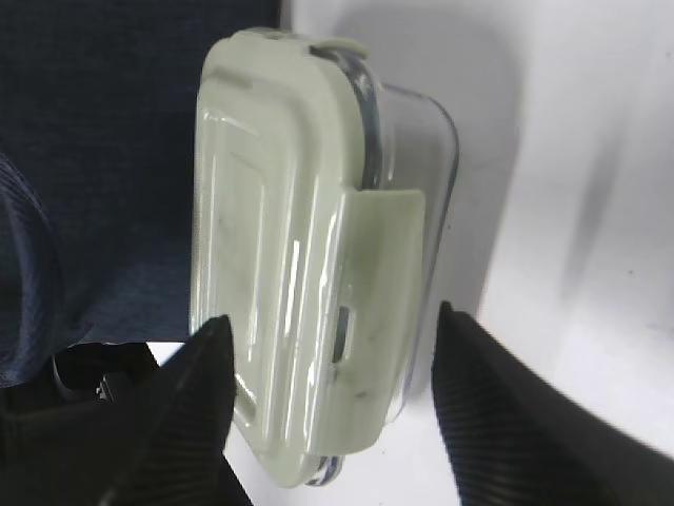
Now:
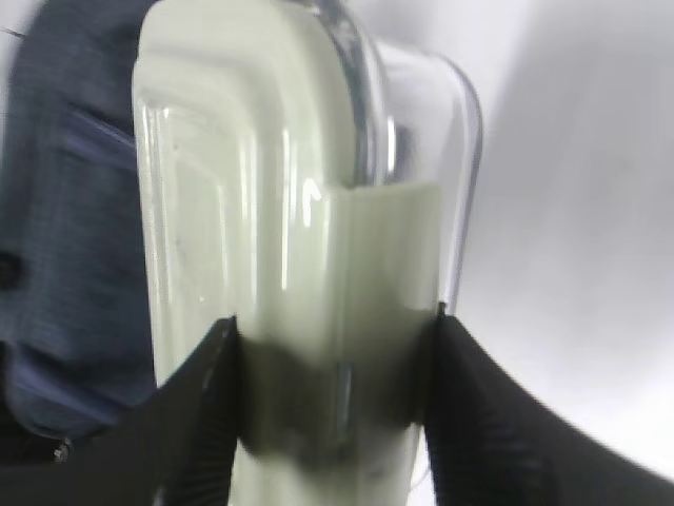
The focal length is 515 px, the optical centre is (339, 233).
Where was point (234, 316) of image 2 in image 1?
moved
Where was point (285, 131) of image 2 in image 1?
moved
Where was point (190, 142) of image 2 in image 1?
moved
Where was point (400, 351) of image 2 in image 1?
moved
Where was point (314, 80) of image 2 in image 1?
moved
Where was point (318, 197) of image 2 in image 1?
moved
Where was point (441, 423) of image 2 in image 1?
on the gripper
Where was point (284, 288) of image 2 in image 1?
moved
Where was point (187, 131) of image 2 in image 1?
moved
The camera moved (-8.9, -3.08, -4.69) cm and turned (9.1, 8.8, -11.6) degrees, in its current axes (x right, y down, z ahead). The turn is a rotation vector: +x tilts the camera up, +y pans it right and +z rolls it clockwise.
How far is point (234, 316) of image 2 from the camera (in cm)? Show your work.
Match in image 1: it moved, so can't triangulate
Estimated depth ≈ 11.1 cm
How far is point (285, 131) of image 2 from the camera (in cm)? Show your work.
Match in image 1: it moved, so can't triangulate
Estimated depth ≈ 8.9 cm
